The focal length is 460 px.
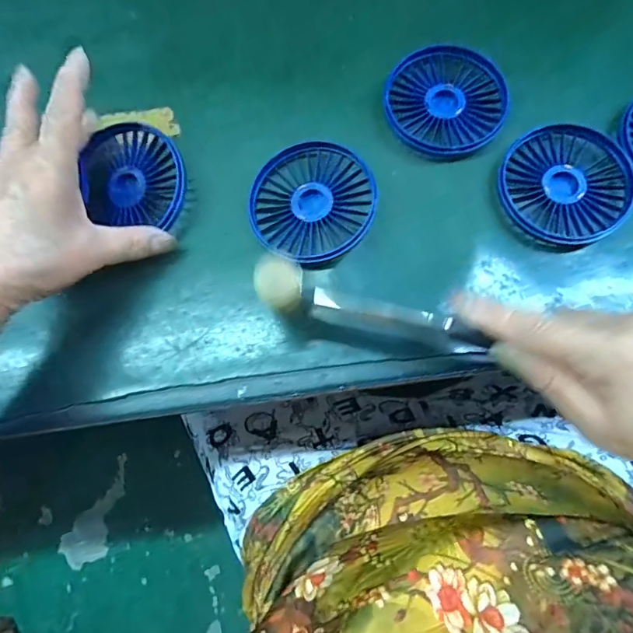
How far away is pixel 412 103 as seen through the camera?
1.096ft

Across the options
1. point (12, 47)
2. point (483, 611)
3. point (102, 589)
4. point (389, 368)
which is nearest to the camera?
point (483, 611)

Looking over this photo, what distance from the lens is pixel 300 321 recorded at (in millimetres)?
309

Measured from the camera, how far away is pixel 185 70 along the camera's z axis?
0.358m

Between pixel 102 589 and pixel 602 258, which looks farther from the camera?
pixel 102 589

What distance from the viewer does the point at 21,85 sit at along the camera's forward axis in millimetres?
292

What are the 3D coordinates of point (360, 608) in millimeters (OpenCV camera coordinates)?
(20, 131, 205)

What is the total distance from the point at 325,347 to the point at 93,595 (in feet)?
3.003

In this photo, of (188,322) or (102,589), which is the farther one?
(102,589)

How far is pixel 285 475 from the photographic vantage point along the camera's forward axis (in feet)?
1.489

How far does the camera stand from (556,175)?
1.055ft

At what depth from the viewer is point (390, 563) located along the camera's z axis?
0.230 meters

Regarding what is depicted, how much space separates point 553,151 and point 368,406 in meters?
0.303

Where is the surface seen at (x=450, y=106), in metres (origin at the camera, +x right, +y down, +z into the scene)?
(0.097, -0.153, 0.333)

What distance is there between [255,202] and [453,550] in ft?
0.807

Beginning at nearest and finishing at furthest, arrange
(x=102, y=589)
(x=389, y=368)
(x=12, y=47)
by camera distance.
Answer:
1. (x=389, y=368)
2. (x=12, y=47)
3. (x=102, y=589)

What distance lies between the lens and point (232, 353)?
12.05 inches

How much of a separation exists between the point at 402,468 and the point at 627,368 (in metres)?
0.185

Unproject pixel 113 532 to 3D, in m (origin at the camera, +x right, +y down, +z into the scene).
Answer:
(-0.417, 0.444, 0.942)

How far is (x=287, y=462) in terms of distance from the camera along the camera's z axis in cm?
46.0

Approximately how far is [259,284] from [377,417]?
0.250m

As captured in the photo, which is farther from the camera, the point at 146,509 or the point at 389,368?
the point at 146,509

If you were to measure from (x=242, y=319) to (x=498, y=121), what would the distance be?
22.7 cm
